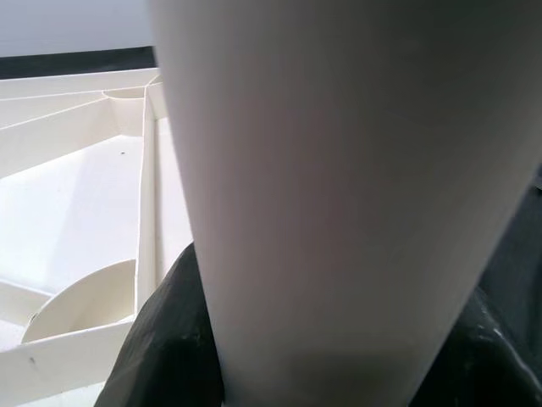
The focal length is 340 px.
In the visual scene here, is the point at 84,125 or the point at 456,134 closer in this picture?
the point at 456,134

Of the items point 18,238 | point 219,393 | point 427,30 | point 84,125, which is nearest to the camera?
point 427,30

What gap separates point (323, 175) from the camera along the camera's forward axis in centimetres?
4.5

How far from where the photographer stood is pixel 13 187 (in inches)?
8.98

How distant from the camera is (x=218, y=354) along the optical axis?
0.061m

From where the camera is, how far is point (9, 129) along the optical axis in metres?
0.241

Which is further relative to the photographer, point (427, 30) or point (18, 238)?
point (18, 238)

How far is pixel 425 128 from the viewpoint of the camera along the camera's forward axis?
41 millimetres

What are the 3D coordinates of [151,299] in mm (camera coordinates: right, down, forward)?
(-23, 19, 65)

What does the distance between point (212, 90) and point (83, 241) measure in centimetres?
17.3

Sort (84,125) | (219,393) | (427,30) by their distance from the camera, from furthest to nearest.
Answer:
(84,125)
(219,393)
(427,30)

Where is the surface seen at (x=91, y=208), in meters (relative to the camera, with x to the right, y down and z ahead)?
(-0.109, 0.005, 0.207)

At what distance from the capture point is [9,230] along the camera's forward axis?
0.639ft

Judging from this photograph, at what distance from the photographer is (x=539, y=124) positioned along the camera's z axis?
1.68 inches

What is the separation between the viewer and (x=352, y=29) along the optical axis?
0.038 m

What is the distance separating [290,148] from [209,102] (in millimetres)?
13

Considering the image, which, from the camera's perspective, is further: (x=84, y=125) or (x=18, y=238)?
(x=84, y=125)

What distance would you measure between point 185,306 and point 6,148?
25.5cm

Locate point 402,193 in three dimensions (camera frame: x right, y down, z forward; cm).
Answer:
(1.7, -0.1, 4.5)

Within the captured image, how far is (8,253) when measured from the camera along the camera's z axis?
0.181 metres

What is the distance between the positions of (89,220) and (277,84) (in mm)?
192

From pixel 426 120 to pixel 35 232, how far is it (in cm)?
21.6
